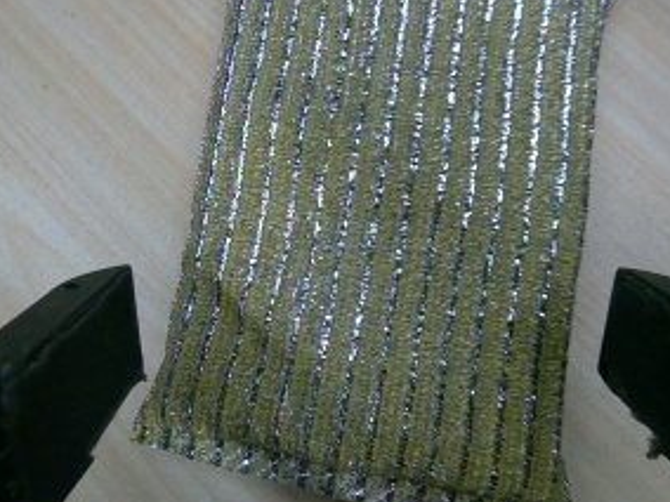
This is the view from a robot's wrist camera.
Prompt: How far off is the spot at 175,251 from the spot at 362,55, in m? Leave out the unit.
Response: 0.067

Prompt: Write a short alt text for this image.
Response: A yellowish-green scrubbing pad with shiny silver stripes lies between two black gripper fingers.

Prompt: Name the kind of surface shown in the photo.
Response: Light wood-grain surface

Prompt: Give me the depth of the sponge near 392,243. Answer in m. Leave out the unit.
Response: 0.119

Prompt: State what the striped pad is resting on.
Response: On a pale wood-look surface

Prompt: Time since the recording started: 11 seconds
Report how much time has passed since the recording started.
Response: 11 seconds have passed since the recording started.

